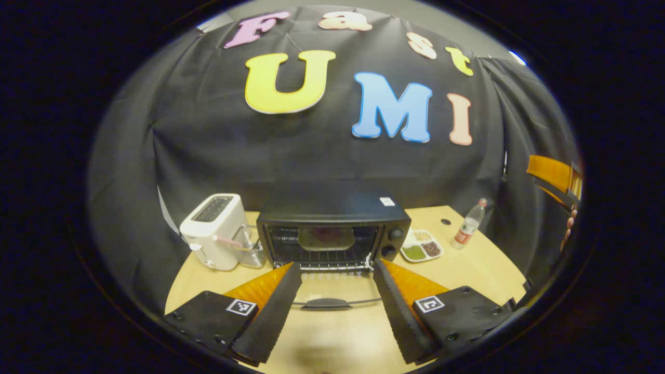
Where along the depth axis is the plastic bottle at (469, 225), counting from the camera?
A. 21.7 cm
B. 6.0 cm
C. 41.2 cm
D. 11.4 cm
C.
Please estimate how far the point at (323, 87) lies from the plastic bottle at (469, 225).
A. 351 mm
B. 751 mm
B.
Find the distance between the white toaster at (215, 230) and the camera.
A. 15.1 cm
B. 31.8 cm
B.
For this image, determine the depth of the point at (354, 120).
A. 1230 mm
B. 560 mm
B.
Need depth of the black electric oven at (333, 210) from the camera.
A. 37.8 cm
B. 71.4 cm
A.
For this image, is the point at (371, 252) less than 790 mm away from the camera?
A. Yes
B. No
A.
